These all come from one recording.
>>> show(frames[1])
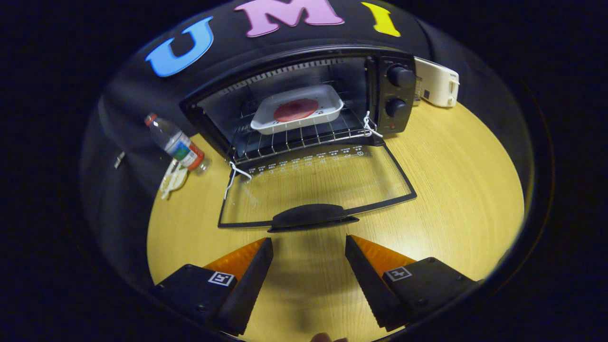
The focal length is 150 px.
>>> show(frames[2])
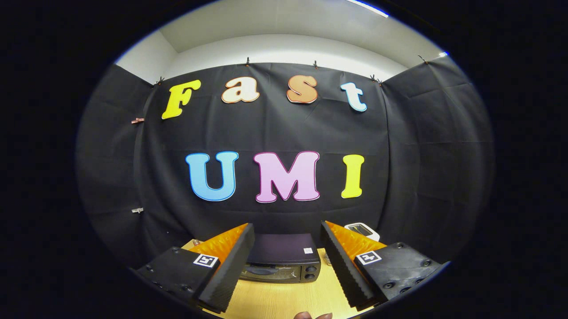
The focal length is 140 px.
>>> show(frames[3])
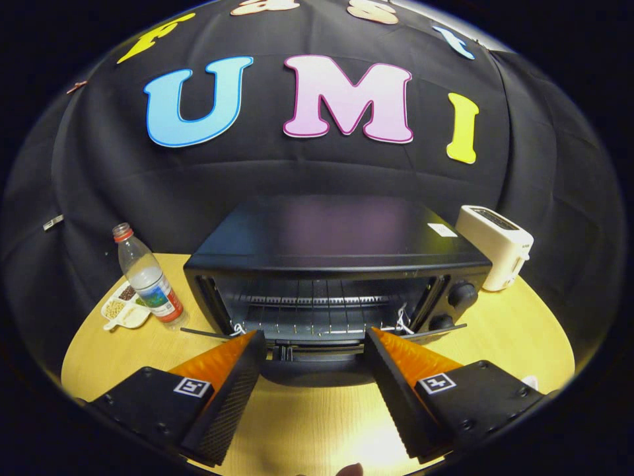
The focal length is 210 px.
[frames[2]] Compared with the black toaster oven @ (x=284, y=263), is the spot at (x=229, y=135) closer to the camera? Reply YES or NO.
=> NO
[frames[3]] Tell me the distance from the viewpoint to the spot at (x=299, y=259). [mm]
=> 187 millimeters
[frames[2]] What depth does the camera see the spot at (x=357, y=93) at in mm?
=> 841 millimeters
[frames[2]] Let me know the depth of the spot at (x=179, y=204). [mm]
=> 680 millimeters
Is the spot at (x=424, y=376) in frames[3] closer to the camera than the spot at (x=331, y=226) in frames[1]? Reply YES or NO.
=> YES
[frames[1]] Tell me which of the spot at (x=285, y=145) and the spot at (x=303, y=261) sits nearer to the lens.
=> the spot at (x=303, y=261)
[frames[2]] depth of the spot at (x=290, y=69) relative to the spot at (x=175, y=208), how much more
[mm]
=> 149 millimeters
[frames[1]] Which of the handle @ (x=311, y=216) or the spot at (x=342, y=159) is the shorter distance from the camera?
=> the handle @ (x=311, y=216)
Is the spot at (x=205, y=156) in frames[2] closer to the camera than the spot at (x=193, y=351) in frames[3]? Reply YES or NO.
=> NO
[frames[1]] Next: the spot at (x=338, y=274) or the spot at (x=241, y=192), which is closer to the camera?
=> the spot at (x=338, y=274)
